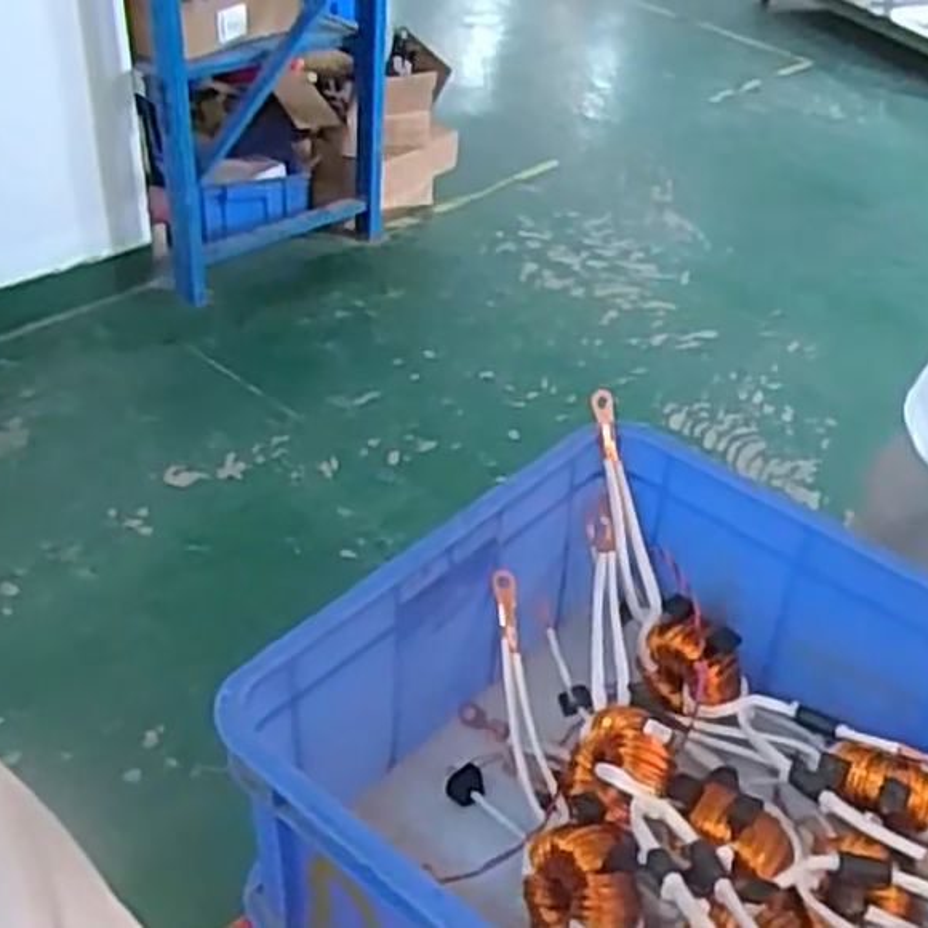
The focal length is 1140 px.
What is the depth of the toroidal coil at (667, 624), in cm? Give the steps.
Edge pixels: (605, 389), (674, 712)
Real span ≈ 25.5 cm
Span in pixels = √((674 − 605)² + (712 − 389)²) = 330 px
Distance = focal length × real span / span in pixels = 1140 × 25.5 / 330 = 88.1 cm
